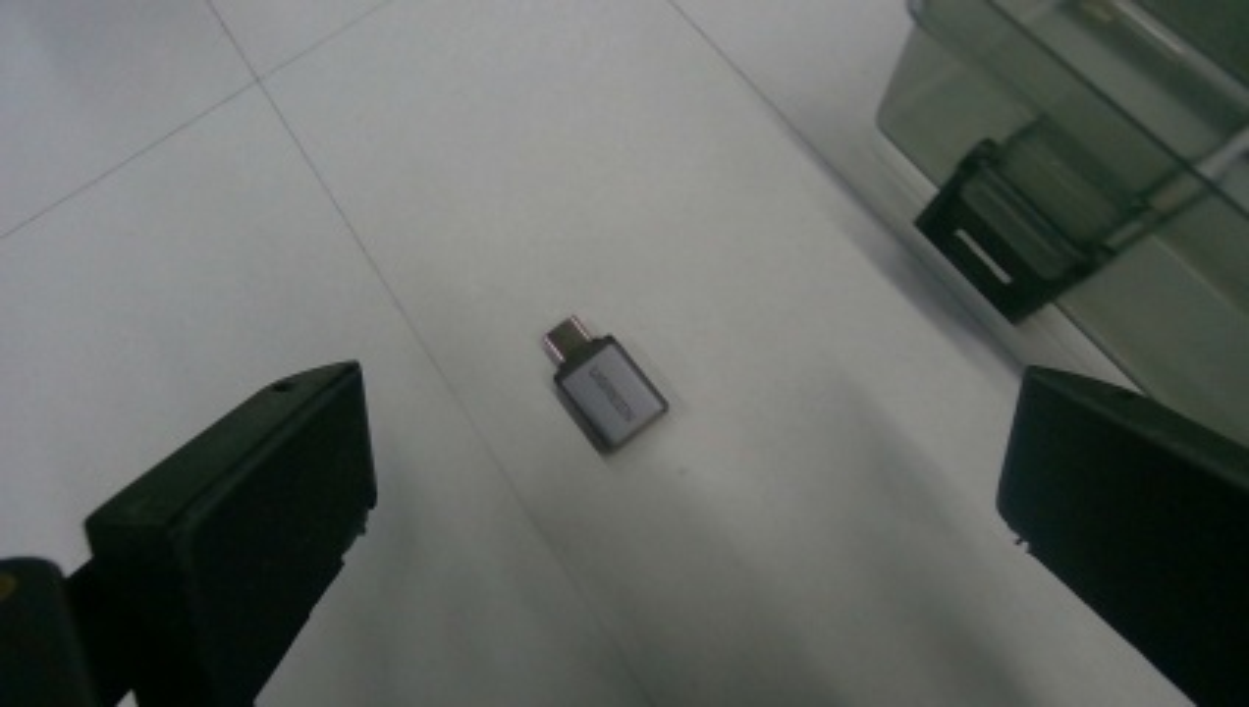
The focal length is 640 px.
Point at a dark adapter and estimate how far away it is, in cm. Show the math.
Pixel: (614, 399)
Edges: (570, 401), (625, 357)
Span in the image = sqrt((625 - 570)^2 + (401 - 357)^2) = 70 px
Actual span ≈ 1.3 cm
Distance from the camera = focal length * actual span / span in the image = 640 * 1.3 / 70 = 11.9 cm
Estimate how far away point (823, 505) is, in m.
0.117
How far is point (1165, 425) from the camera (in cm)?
6.9
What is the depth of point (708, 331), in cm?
12.8
